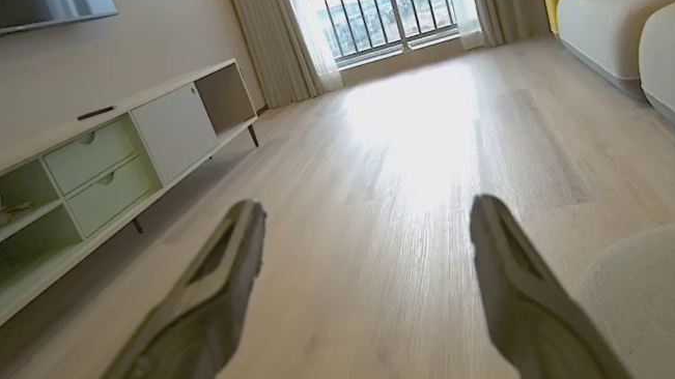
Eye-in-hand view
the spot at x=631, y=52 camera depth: 5.0 feet
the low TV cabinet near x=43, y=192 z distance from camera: 5.1 feet
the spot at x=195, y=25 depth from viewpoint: 10.0 feet
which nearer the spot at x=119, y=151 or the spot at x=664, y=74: The spot at x=664, y=74
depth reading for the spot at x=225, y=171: 8.5 feet
